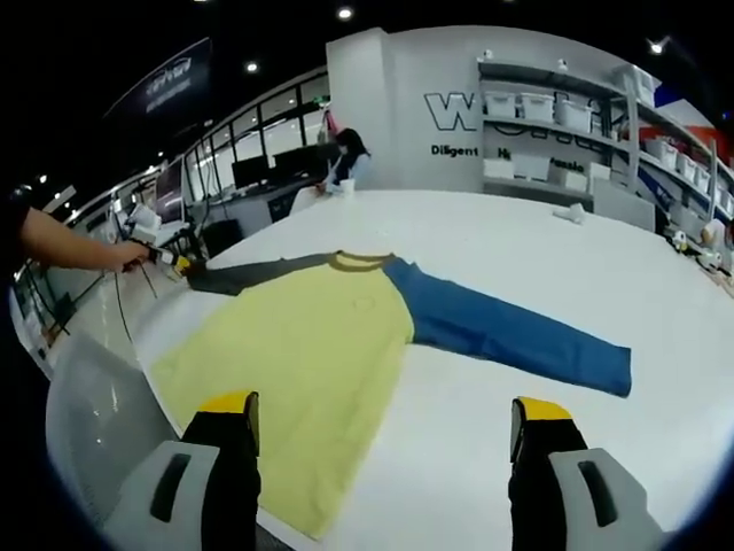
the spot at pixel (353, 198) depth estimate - 42 inches.
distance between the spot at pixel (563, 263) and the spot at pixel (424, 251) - 12 inches.
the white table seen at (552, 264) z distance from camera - 16 inches.
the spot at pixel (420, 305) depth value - 13 inches.
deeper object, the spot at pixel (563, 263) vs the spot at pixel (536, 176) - The spot at pixel (536, 176).
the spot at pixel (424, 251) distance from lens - 19 inches.
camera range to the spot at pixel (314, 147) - 116 inches.
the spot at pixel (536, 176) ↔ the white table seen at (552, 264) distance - 79 inches.
